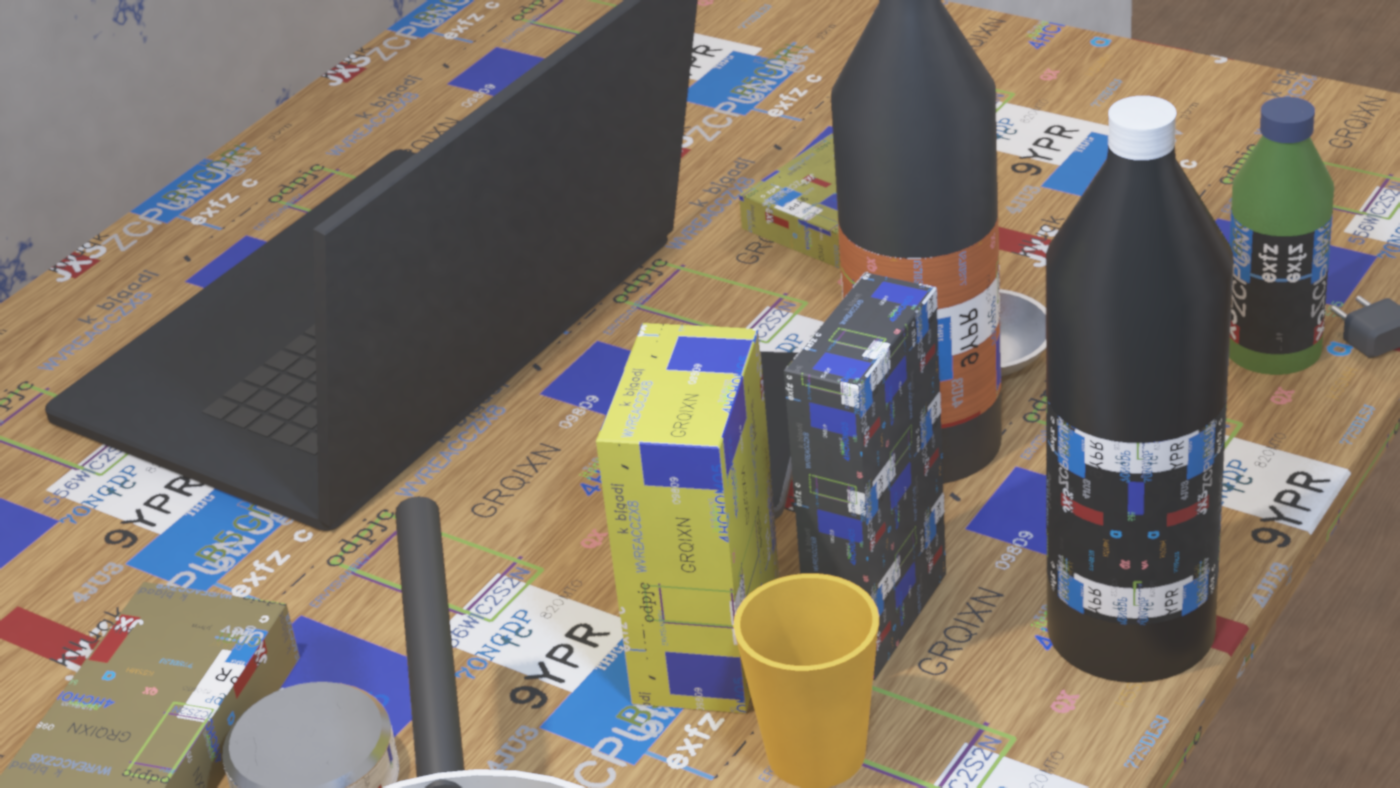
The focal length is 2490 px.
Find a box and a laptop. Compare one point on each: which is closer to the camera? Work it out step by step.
Box: at (688, 510), depth ≈ 121.3 cm
Laptop: at (411, 284), depth ≈ 138.6 cm
Depths: 121.3 < 138.6
Answer: box
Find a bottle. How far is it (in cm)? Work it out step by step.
Location: (1136, 410)
Edges: (1046, 389), (1227, 389)
Span in the image = 1227 - 1046 = 181 px
True span ≈ 8.6 cm
Depth = focal length × true span / span in the image = 2490 × 8.6 / 181 = 118.3 cm
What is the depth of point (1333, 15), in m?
3.584
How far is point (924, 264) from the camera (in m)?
1.339
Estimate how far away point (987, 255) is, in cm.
135.7
